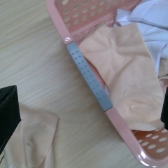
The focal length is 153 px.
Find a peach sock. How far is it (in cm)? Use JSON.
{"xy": [124, 73], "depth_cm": 21.8}
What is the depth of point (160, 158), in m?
0.138
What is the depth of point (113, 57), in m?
0.233
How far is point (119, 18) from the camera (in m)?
0.251
